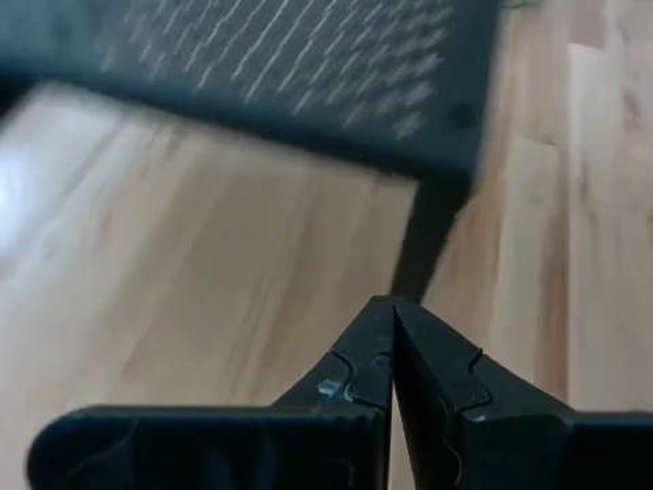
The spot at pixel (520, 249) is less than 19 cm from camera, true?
No.

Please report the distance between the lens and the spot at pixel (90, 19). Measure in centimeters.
Around 15.0 cm.

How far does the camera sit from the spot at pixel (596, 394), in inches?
Around 8.9 in.

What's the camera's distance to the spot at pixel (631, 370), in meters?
Around 0.232 m.

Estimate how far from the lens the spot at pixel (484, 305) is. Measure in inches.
Around 9.9 in.

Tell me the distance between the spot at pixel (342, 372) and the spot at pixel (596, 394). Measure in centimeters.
Around 22.1 cm.

